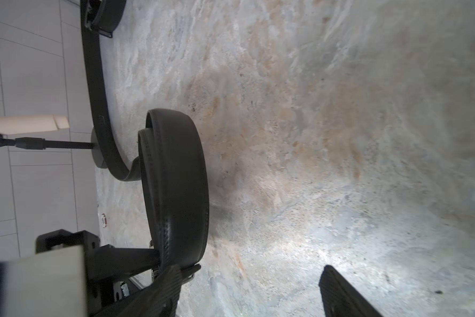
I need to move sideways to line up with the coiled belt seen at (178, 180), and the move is 60 mm left.
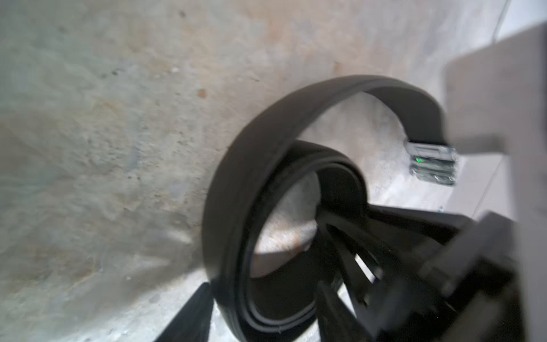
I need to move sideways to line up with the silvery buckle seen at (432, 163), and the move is 170 mm right.
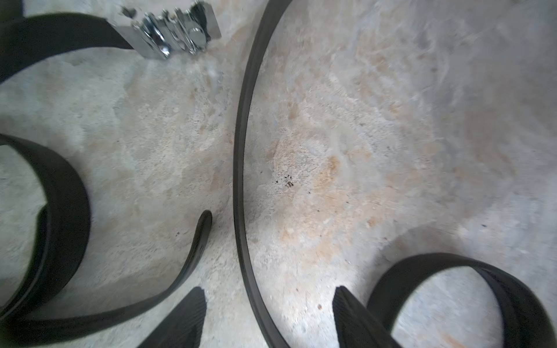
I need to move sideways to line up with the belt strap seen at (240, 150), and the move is 28 mm left.
